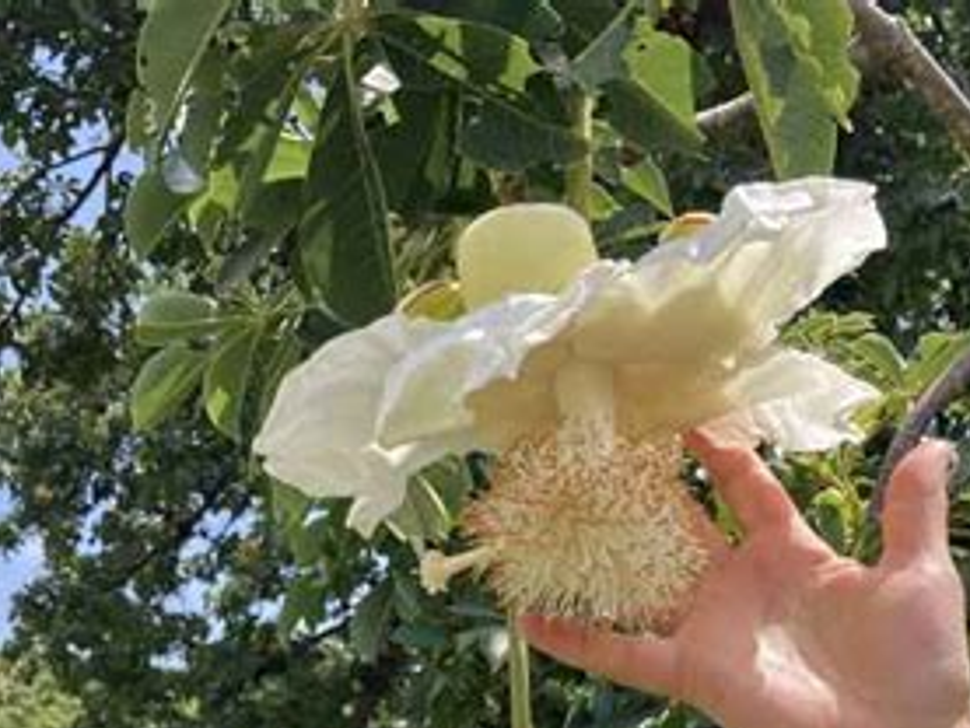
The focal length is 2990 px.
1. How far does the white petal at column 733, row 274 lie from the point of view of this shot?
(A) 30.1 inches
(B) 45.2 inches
(A)
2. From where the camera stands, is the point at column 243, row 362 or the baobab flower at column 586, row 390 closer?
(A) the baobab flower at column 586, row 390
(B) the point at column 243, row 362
(A)
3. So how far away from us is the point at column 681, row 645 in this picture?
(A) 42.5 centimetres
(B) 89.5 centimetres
(B)
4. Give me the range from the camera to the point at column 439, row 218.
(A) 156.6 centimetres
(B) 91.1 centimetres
(B)
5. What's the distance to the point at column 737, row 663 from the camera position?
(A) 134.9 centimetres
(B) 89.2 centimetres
(B)
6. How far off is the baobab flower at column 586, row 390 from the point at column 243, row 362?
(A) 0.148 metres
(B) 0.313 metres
(B)
